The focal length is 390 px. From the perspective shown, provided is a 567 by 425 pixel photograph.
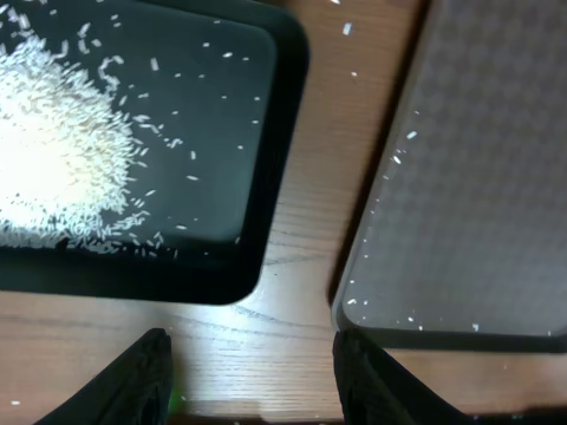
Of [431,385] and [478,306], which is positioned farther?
[431,385]

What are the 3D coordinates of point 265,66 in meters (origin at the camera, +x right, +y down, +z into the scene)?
(-0.012, -0.090, 0.238)

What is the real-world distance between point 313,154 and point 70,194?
0.167 m

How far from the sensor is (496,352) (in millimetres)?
389

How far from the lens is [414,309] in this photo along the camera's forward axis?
13.96 inches

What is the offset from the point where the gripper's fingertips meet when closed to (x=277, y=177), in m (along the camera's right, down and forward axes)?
(0.005, -0.055, 0.142)

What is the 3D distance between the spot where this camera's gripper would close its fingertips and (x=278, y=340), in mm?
259

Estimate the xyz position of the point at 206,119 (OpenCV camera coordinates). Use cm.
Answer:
(-5.0, -6.0, 24.3)

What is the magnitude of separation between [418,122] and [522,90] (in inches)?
3.07

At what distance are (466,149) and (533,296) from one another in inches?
7.13

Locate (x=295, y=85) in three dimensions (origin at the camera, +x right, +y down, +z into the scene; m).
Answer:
(0.006, -0.072, 0.219)

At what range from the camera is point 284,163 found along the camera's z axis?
22.8cm

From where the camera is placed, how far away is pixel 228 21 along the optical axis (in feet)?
0.727

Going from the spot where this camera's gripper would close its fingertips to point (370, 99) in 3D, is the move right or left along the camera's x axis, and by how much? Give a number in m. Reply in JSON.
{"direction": "right", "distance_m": 0.067}

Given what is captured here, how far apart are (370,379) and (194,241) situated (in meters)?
0.222

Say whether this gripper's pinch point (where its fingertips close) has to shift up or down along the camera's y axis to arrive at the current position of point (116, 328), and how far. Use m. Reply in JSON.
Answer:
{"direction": "down", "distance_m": 0.060}

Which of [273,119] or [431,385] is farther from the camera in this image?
[431,385]

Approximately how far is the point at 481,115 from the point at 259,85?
0.533ft

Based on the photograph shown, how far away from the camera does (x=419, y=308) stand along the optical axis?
1.168 feet

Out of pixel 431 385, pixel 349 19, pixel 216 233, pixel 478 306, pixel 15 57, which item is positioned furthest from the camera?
pixel 431 385

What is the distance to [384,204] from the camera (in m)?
0.300

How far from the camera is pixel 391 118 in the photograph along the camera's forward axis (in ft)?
0.901

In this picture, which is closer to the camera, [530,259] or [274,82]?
[274,82]

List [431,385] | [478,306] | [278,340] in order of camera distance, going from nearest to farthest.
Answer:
[278,340]
[478,306]
[431,385]

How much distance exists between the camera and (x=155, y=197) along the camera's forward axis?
25.7 cm

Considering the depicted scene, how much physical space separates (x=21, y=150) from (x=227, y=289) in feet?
0.529

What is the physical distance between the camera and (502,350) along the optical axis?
0.391 metres
